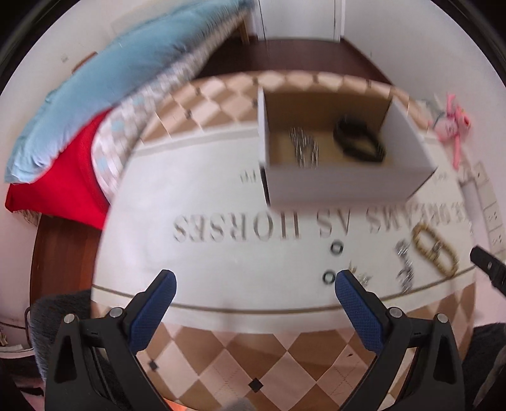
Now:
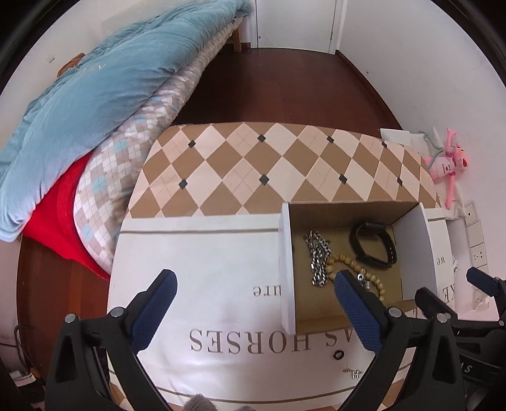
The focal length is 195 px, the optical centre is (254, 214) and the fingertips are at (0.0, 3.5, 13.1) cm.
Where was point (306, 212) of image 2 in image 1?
[284, 107]
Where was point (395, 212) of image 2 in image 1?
[372, 109]
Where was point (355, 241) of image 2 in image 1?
[338, 133]
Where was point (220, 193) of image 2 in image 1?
[217, 114]
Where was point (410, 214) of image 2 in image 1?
[389, 113]
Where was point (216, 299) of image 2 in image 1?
[204, 187]
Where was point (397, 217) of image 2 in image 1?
[380, 118]
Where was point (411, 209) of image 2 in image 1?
[388, 107]
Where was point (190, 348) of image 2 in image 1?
[174, 238]
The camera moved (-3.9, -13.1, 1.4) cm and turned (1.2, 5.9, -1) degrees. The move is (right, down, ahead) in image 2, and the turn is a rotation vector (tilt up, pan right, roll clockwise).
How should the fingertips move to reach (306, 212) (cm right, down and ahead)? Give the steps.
Match in image 1: (284, 107)
Lens distortion: too large to triangulate
Depth ≈ 19.4 cm
Right of the camera ≈ 5.3 cm
Down from the camera ≈ -0.3 cm
Offset = (right, down, depth) − fingertips = (5.3, -0.3, 19.4) − (0.0, 3.5, 13.1) = (5.3, -3.8, 6.3) cm
Between the fingers? no
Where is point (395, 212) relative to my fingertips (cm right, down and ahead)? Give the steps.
Match in image 1: (372, 109)
Lens distortion: too large to triangulate
Depth ≈ 19.7 cm
Right of the camera ≈ 17.7 cm
Down from the camera ≈ -0.3 cm
Offset = (right, down, depth) − fingertips = (17.7, -0.3, 19.7) − (0.0, 3.5, 13.1) = (17.7, -3.8, 6.6) cm
Between the fingers? no
